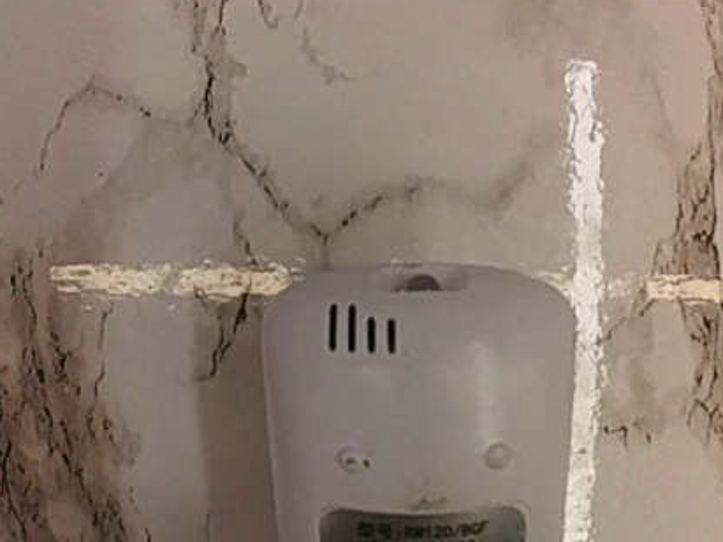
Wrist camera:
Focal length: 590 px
How far from the camera would you say pixel [222, 57] is? (in cm) Leave out the unit.

12

Estimate how far from the lens pixel [621, 308] is. (in cm) Leave out the unit.

12

I want to know how far pixel [482, 372] is from the camera. (in cm) Leave out the unit.

7

Give me the range from the camera to pixel [556, 159]. (in cm) Leave out the unit.

12

Which sits in front relative to the camera, pixel [419, 433] or pixel [511, 162]?

pixel [419, 433]

